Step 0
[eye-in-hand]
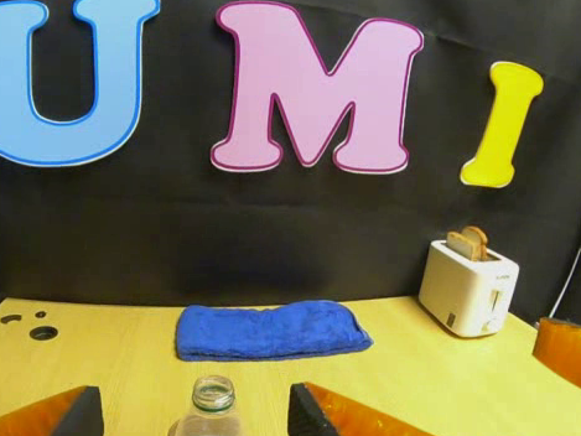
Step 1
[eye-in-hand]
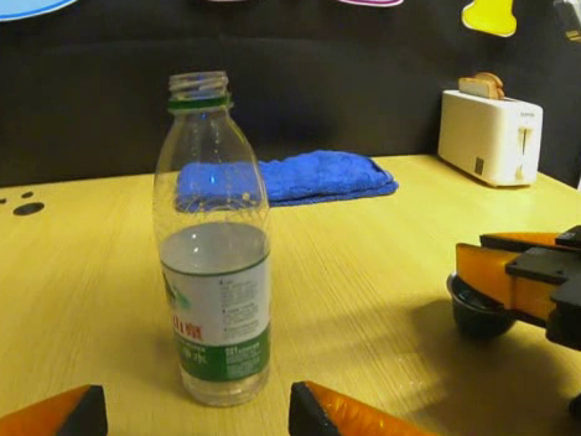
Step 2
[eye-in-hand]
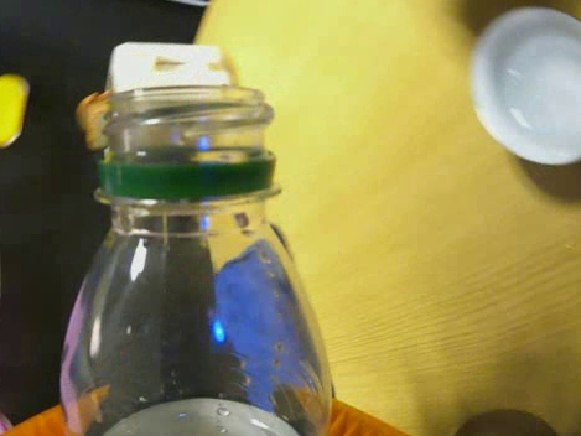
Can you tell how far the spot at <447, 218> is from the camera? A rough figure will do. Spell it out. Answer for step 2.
twenty-eight centimetres
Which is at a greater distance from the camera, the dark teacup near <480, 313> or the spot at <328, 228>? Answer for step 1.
the spot at <328, 228>
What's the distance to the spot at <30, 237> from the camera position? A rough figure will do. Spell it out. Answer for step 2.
forty-one centimetres
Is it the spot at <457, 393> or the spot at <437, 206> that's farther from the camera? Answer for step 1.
the spot at <437, 206>
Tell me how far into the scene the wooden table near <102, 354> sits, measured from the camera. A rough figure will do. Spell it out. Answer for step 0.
fifty-six centimetres
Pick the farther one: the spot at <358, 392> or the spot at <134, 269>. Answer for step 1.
the spot at <134, 269>
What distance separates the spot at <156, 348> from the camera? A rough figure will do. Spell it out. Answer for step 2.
seven centimetres
